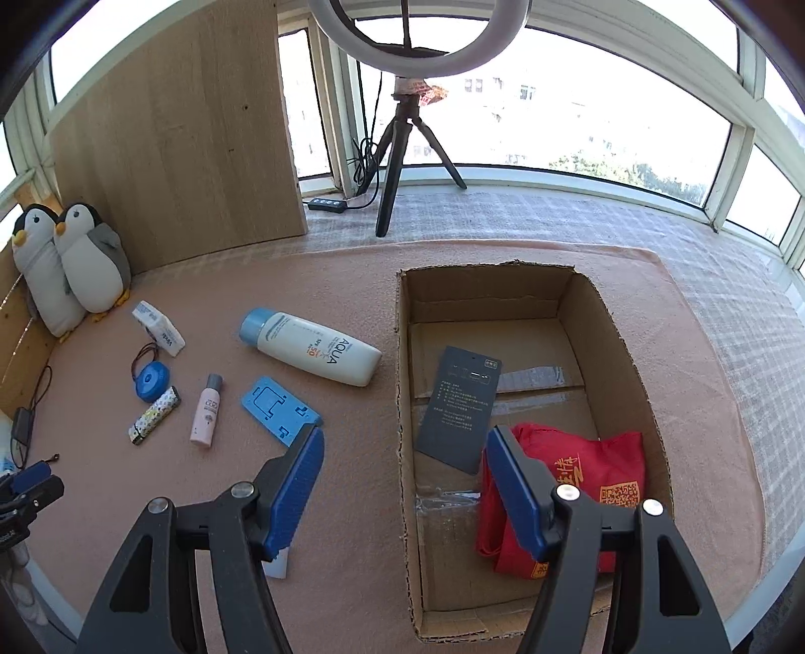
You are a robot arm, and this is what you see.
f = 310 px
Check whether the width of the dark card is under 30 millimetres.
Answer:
No.
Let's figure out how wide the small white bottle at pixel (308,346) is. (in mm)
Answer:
42 millimetres.
